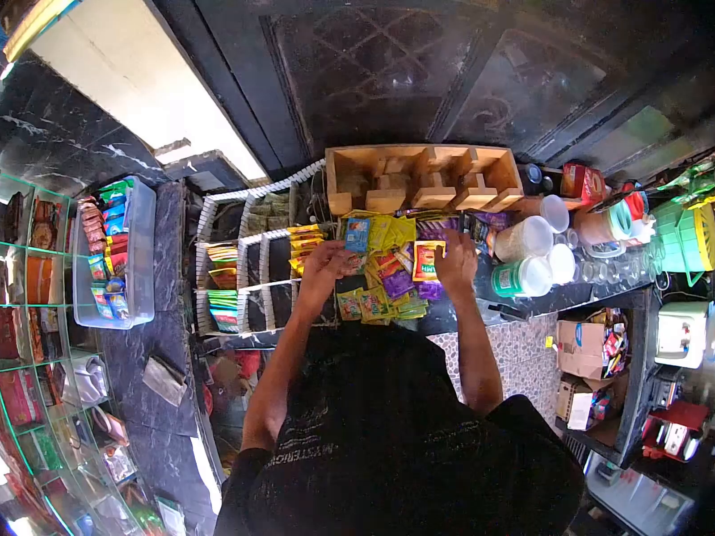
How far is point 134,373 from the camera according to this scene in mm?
460

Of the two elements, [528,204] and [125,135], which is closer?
[125,135]

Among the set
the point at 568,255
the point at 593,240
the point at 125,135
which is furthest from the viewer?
the point at 593,240

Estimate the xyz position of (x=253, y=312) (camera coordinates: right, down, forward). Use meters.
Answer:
(-0.267, 0.116, 0.662)

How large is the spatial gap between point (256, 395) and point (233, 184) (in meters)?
0.468

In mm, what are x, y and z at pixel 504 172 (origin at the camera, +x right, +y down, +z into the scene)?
(377, -242, 598)

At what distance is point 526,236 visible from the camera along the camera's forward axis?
54.0cm

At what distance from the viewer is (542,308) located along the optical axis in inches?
27.12

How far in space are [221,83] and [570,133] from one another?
29.38 inches

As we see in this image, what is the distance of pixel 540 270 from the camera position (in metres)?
0.520

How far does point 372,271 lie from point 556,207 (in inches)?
20.19

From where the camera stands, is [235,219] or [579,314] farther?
[579,314]

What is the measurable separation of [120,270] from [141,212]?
141 millimetres

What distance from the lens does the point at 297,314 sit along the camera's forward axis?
1.430 ft

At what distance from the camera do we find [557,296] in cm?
69.0

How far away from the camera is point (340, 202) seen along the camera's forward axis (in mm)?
569

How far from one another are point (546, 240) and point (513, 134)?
295 millimetres

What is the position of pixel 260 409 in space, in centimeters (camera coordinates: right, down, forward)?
(-15.4, 22.8, 37.9)

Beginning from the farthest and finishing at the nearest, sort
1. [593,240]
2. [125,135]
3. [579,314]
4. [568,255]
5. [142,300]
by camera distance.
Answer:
[579,314], [593,240], [568,255], [142,300], [125,135]

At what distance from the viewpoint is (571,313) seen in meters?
1.307

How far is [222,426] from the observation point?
907mm

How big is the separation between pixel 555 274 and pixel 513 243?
135 mm

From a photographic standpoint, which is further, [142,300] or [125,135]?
[142,300]
